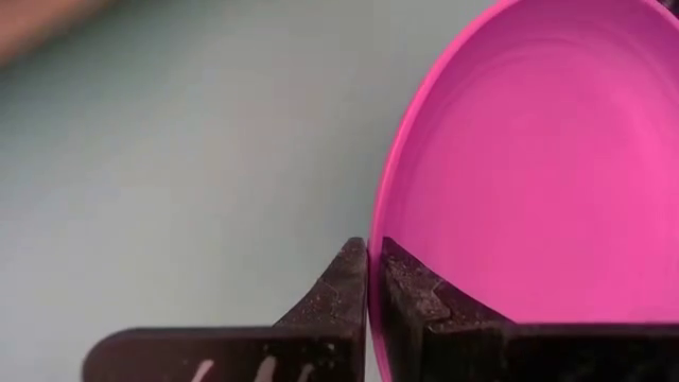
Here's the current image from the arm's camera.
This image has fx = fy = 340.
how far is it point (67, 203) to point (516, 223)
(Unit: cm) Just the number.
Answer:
21.5
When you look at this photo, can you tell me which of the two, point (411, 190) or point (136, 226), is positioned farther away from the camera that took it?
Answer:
point (136, 226)
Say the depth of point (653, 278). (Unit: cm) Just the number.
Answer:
15.6
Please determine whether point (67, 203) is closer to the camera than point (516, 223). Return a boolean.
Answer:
false
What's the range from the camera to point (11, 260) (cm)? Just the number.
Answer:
16.8
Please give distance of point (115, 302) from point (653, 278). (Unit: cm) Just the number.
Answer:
25.9
